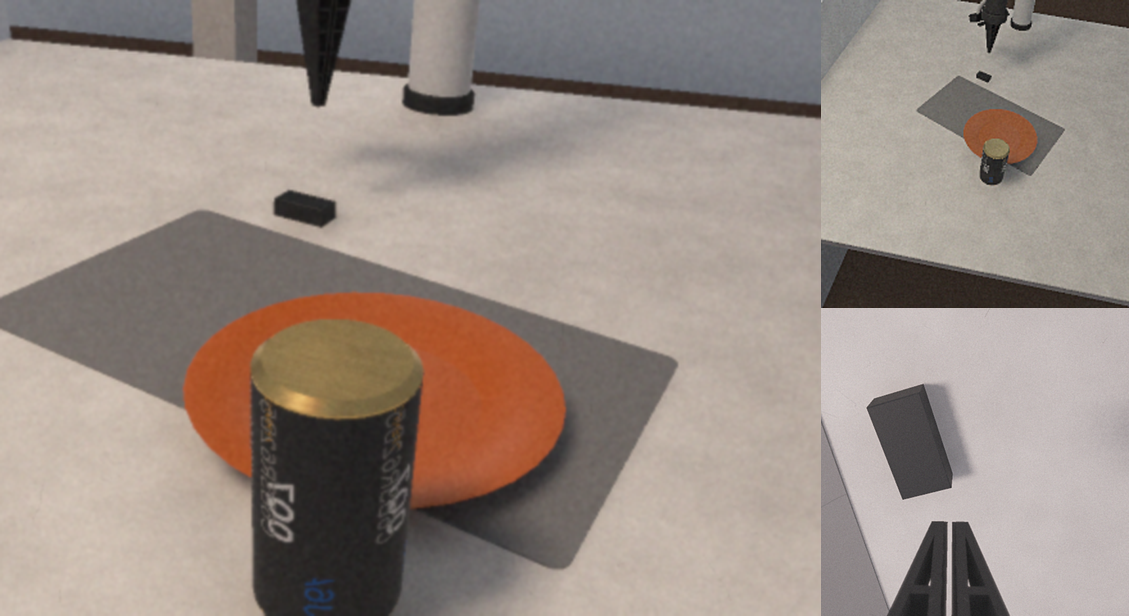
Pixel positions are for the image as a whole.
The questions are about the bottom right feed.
Prompt: is point (x=1012, y=346) closer than 40 cm to the camera
Response: yes

Prompt: the depth at point (x=857, y=320)? I need it in cm.
Response: about 16.5 cm

Prompt: What is the direct line distance between point (x=1072, y=328) and the block at (x=911, y=441)? I need it in cm.
Response: about 8.4 cm

Prompt: What's the depth to the block at (x=911, y=441)? I need it in cm.
Response: about 17.1 cm

Prompt: Which of these two is further from the camera: point (x=1051, y=366), point (x=908, y=510)?
Response: point (x=908, y=510)

Prompt: Given point (x=1038, y=556) and point (x=1072, y=328), return the one farther from the camera.
Response: point (x=1038, y=556)

Prompt: Say the depth of point (x=826, y=480). I need it in cm.
Response: about 19.4 cm

